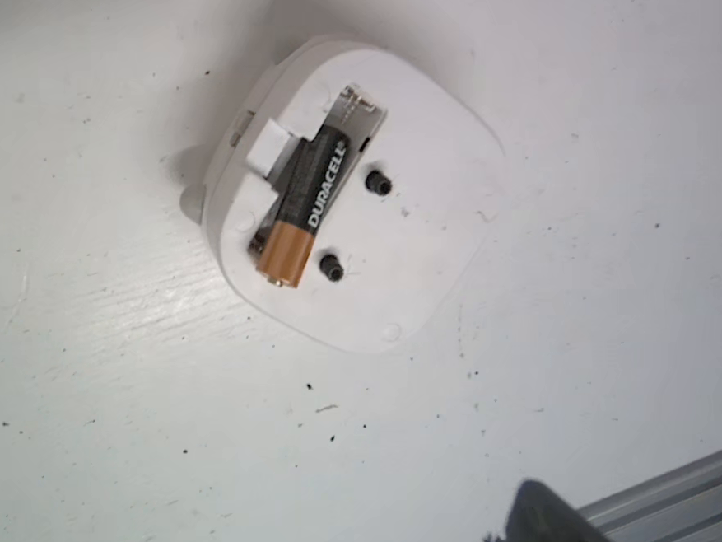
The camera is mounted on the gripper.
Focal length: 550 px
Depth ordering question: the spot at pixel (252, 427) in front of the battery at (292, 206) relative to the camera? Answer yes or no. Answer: No.
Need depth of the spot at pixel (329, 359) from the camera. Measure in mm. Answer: ~249 mm.
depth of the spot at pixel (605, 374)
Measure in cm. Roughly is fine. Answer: ~32 cm.
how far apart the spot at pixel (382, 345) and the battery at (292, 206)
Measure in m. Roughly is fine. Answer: ~0.06 m.
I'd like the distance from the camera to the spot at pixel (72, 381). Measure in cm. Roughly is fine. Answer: ~20 cm.
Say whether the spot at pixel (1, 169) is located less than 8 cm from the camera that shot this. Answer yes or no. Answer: No.
